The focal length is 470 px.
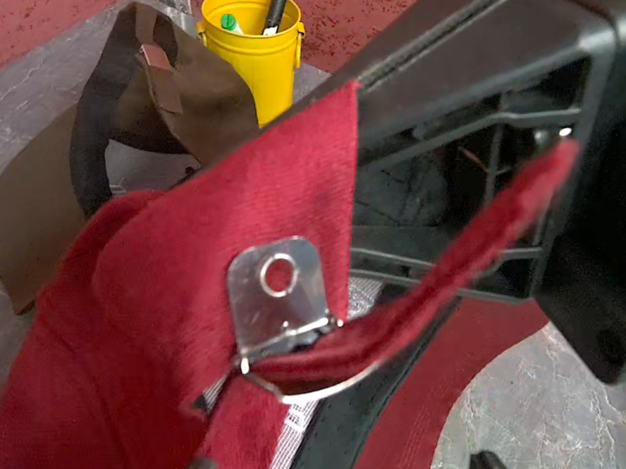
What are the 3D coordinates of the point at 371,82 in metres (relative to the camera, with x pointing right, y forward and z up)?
(0.012, 0.093, 0.029)

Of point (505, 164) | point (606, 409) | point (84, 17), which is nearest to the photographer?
point (505, 164)

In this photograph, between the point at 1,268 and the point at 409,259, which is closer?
the point at 409,259

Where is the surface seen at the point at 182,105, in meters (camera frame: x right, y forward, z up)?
(-0.093, 0.348, 0.088)

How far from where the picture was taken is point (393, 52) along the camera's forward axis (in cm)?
9.3

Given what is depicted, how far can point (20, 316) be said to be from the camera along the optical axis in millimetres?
380

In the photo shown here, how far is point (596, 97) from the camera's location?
0.082 meters

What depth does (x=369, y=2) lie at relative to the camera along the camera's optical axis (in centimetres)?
59.2

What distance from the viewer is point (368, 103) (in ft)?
0.294

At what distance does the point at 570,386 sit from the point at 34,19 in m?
0.660

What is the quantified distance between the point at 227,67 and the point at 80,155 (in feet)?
0.486

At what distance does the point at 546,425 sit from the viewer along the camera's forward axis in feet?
1.189

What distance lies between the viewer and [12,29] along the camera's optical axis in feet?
1.772

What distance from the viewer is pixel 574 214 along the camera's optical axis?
4.05 inches

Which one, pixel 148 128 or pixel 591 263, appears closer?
pixel 591 263

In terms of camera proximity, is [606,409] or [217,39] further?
[217,39]

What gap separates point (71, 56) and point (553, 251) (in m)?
0.616

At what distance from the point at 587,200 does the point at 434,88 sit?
0.046 m

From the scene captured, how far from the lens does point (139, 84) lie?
1.498 ft

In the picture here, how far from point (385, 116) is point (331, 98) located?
0.011 m

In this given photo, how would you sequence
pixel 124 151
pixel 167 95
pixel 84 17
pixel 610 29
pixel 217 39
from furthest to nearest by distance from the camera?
pixel 84 17 > pixel 124 151 > pixel 217 39 > pixel 167 95 > pixel 610 29

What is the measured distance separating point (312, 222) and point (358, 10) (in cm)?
59.2

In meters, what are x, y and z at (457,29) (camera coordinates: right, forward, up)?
(0.028, 0.089, 0.037)
